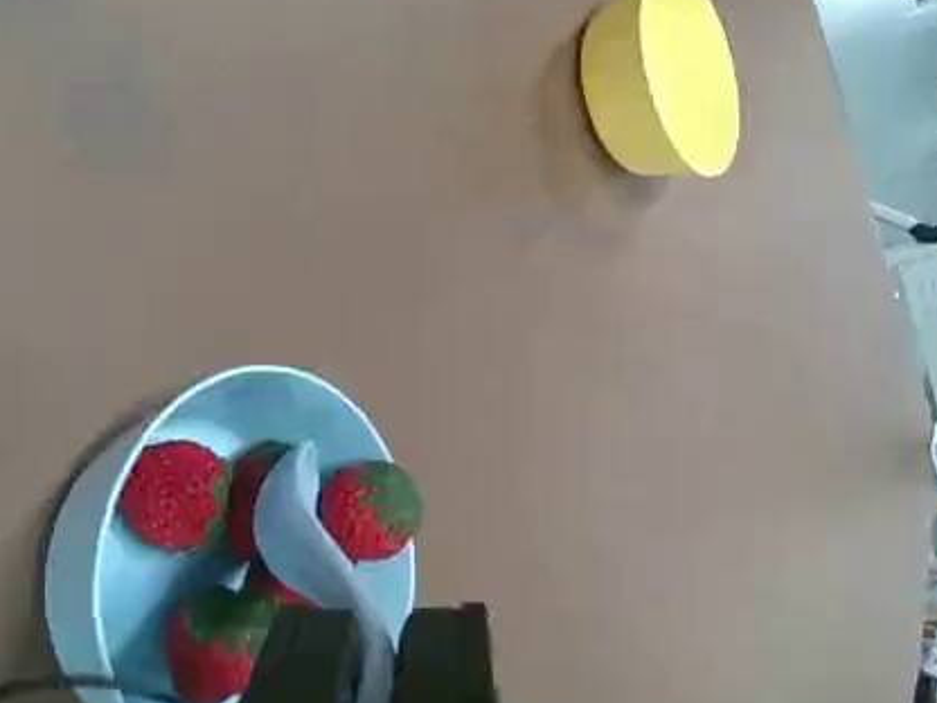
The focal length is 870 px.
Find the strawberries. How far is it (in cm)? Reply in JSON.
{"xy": [176, 492], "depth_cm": 24.8}
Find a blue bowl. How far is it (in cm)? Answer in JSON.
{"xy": [95, 555], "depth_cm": 21.4}
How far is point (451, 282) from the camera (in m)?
0.39
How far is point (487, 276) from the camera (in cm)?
41.0
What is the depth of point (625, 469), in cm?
49.0
